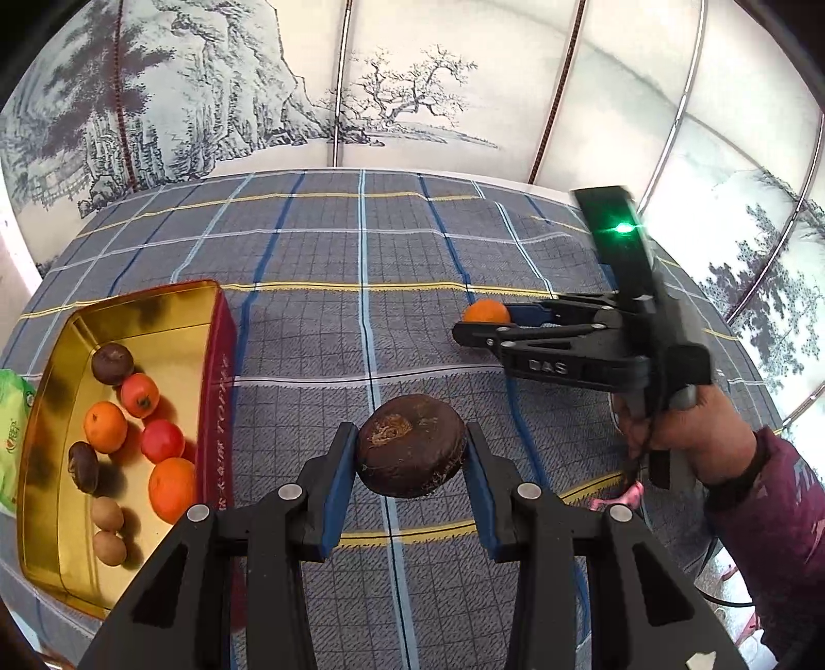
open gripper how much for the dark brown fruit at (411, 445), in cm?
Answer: Somewhere near 3.6 cm.
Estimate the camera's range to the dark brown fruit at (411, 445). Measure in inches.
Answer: I'd say 3.9 in.
